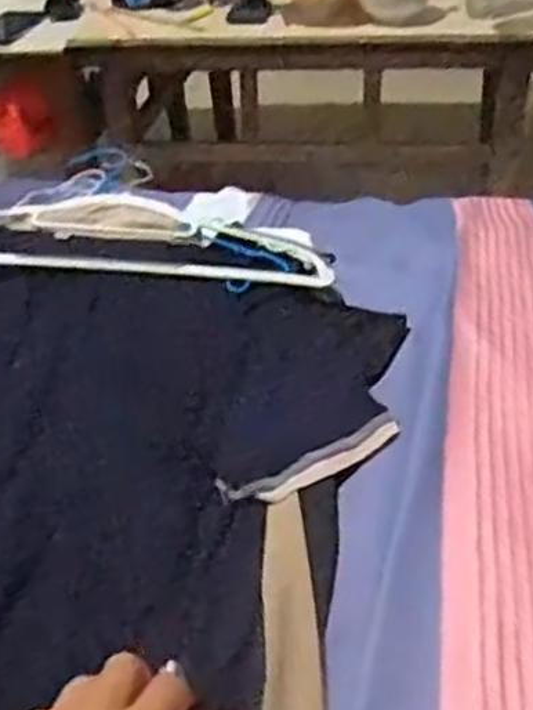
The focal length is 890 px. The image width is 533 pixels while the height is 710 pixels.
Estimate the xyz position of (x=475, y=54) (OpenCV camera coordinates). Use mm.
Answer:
(347, -498, 1427)

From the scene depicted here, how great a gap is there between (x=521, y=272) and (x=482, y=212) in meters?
0.141

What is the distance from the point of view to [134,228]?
0.851 metres

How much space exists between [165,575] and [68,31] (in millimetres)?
1188

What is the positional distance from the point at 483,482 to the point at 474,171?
104.5cm

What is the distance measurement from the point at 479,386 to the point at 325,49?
0.939m

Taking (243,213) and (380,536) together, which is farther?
(243,213)

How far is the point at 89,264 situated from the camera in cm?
81.1

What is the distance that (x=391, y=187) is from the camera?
1.646 metres

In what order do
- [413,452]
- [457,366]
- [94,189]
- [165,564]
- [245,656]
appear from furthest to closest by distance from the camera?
[94,189] > [457,366] > [413,452] > [165,564] > [245,656]

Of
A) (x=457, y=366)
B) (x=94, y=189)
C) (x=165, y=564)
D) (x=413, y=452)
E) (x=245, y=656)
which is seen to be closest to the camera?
(x=245, y=656)

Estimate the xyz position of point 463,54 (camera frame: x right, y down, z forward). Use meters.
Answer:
(0.328, -0.500, 1.433)

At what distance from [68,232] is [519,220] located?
1.576 ft

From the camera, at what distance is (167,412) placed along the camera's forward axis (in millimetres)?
692

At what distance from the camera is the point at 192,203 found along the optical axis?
108.6 cm

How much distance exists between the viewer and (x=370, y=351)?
770 mm

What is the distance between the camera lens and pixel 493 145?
5.014 feet

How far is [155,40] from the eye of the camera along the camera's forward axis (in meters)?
1.468

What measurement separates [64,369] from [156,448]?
0.120 m

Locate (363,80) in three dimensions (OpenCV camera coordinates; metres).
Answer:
(0.168, -0.474, 1.501)

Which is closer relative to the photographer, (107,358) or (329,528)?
(329,528)

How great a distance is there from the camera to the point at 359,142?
1.603m

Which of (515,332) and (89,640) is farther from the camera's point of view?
(515,332)
